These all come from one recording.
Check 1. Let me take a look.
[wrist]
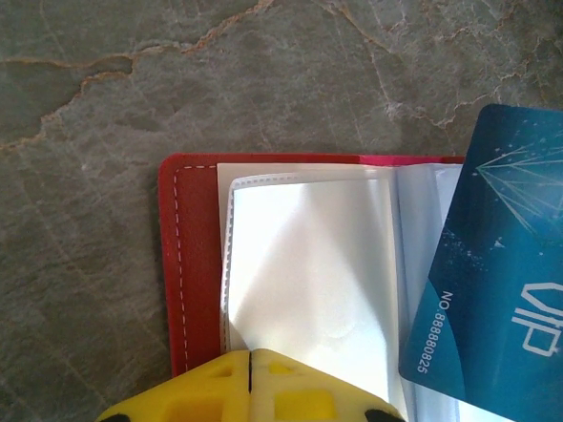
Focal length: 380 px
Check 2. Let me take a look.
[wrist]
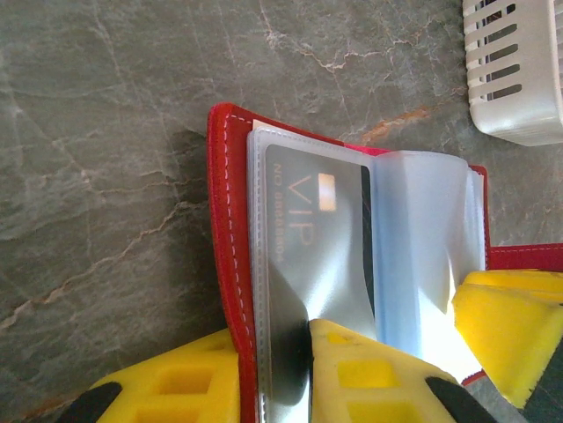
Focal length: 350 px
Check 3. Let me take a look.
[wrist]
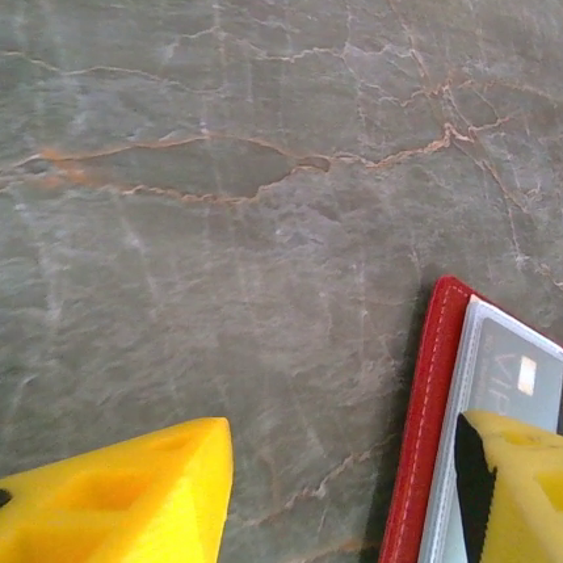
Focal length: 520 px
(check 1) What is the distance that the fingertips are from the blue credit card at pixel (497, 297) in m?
0.063 m away.
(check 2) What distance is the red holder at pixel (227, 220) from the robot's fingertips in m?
Looks like 0.039 m.
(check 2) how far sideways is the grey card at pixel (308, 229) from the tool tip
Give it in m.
About 0.007 m to the right.
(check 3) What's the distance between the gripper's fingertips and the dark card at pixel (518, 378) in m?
It's 0.086 m.
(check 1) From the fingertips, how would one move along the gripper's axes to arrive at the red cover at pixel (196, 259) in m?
The fingertips need to go 0.015 m to the left, 0.027 m up and 0.008 m forward.
